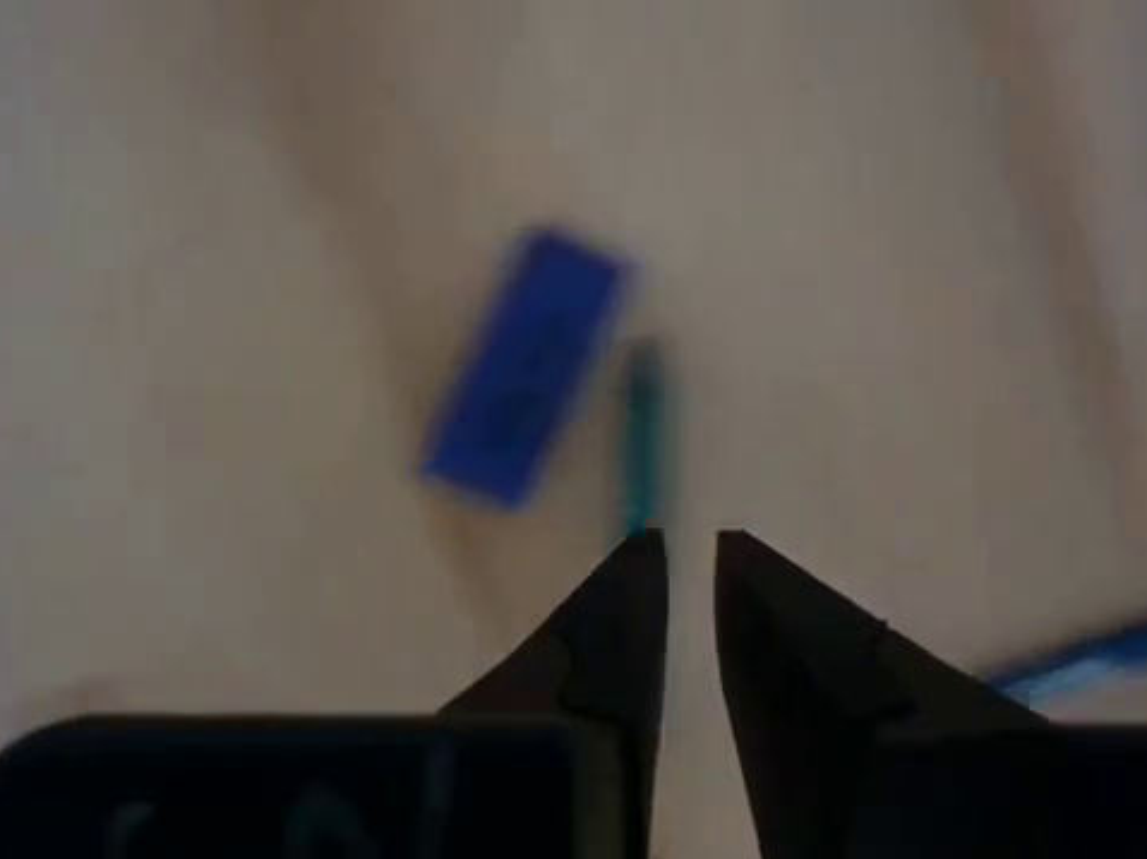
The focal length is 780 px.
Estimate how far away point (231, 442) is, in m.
0.140
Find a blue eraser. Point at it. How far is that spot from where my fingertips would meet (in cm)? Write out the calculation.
Where the fingertips would meet: at (703, 574), depth ≈ 11.0 cm
Blue eraser: at (507, 409), depth ≈ 14.1 cm
Forward = object depth - fingertip depth = 14.1 - 11.0 = 3.1 cm
Right of the fingertips ≈ -3.3 cm
Down from the fingertips ≈ -2.4 cm
Straight-line distance = √(forward² + right² + down²) = √(3.1² + (-3.3)² + (-2.4)²) = 5.1 cm
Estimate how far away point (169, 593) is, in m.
0.141
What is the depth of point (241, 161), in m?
0.136
